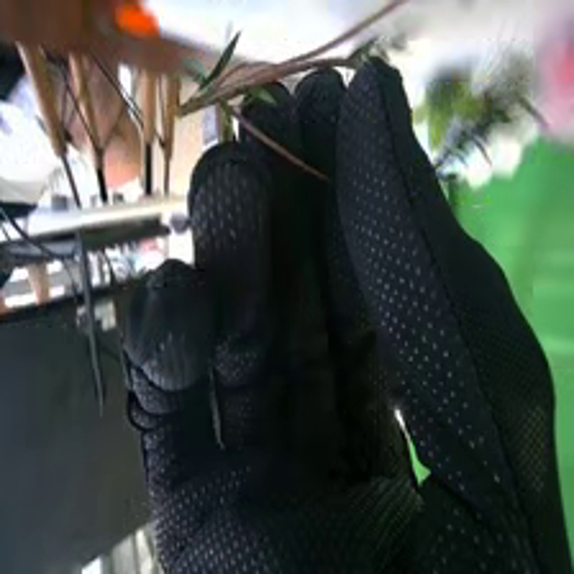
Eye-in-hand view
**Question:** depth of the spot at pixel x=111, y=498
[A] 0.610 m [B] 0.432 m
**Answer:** A

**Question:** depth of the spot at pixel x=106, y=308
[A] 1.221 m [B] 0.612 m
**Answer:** B

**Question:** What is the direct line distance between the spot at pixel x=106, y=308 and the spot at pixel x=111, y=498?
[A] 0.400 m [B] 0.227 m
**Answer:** B

